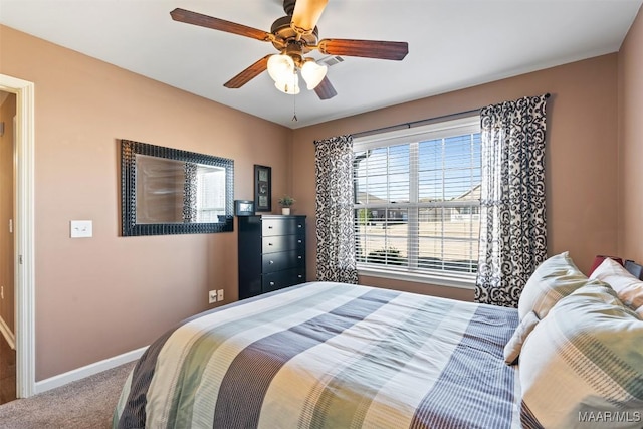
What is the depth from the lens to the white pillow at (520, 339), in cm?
120.8
